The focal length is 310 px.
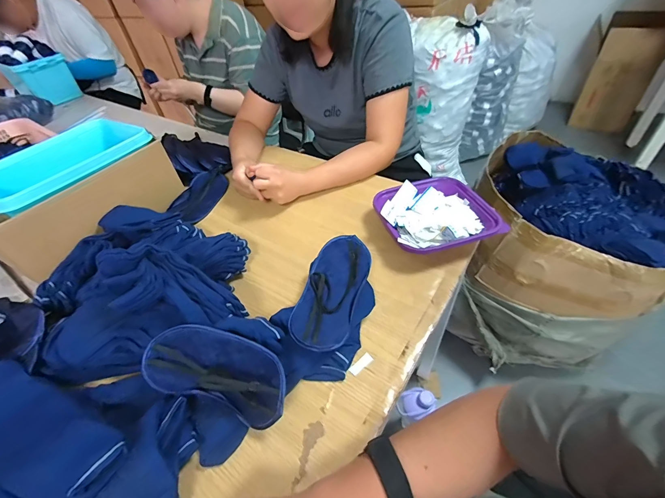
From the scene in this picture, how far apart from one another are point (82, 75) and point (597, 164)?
2.408 metres

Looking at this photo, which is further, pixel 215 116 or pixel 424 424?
pixel 215 116

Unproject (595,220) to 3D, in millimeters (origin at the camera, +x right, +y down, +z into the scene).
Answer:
(708, -78, 844)

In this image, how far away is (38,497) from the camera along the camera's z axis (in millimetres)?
311

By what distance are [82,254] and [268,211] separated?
0.326 metres

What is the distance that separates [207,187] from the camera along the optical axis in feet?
2.380

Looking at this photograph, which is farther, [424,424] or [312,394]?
[312,394]

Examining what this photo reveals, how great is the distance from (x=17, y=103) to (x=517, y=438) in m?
1.623

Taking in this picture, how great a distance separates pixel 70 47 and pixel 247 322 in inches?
79.32

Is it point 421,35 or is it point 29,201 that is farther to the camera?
point 421,35

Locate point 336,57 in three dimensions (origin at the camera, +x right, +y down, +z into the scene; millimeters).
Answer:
(9, -435, 712)

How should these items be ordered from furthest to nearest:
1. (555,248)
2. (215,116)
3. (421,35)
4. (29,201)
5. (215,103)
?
(421,35)
(215,116)
(215,103)
(555,248)
(29,201)

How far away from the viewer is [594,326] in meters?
0.901

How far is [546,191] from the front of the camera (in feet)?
3.361

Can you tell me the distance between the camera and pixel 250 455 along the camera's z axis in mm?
360

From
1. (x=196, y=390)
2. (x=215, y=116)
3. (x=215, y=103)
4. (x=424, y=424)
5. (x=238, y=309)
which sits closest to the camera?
(x=424, y=424)

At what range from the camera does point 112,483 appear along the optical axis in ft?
1.050

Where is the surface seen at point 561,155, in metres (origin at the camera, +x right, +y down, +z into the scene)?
(0.754, -0.309, 1.031)

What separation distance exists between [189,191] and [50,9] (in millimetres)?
1639

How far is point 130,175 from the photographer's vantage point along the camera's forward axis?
24.89 inches

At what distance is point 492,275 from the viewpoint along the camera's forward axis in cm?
93.6

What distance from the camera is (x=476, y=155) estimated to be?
6.469 ft

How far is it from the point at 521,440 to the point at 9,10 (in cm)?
242.5
